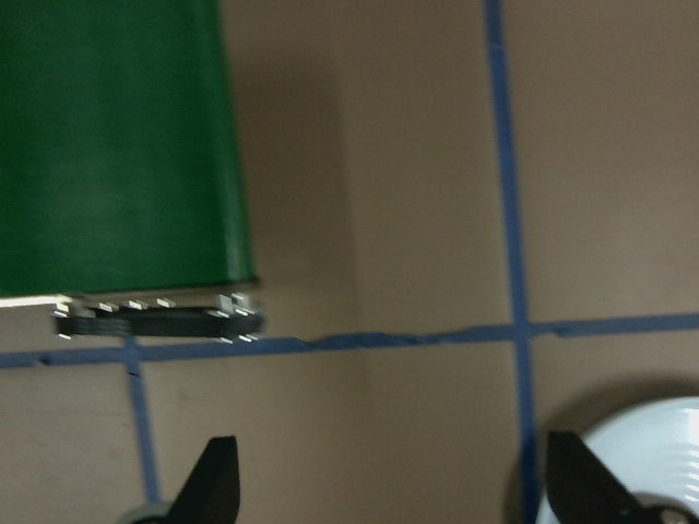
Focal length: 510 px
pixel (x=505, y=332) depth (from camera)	323 millimetres.
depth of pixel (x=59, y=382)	342 millimetres.
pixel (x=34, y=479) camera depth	345 millimetres.
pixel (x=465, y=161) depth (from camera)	309 millimetres.
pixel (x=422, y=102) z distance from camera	308 millimetres.
